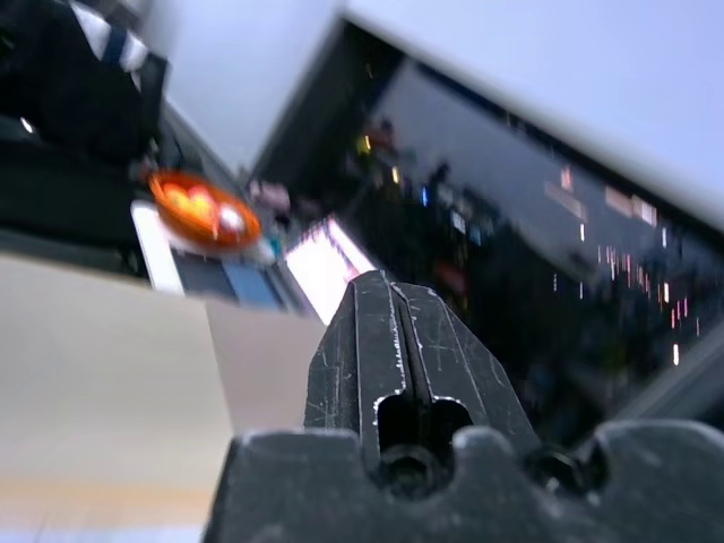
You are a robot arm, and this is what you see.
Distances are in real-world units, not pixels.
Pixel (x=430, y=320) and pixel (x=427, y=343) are 0.006 m apart.
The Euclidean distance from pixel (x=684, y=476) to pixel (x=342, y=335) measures 0.047 m.
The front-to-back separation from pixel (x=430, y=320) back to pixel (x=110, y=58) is 1.056 m.
